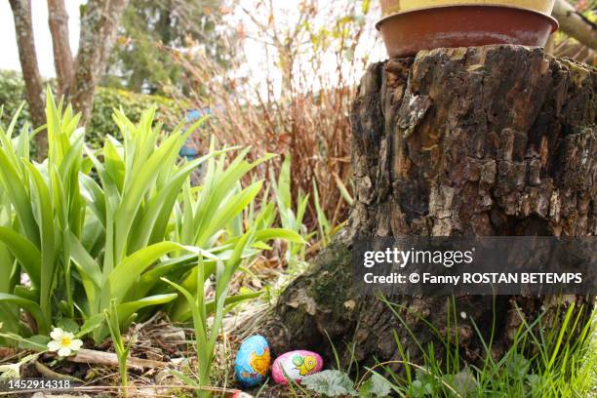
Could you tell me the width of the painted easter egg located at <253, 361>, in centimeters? Approximately 2.6 cm.
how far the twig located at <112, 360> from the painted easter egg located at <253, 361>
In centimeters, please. Approximately 10.9 cm.
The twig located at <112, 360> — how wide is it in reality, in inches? Approximately 0.4 in.
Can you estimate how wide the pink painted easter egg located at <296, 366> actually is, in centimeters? Approximately 2.3 cm.
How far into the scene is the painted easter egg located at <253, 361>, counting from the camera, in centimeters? Approximately 63.6 cm.
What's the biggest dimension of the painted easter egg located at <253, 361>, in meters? Approximately 0.040 m.
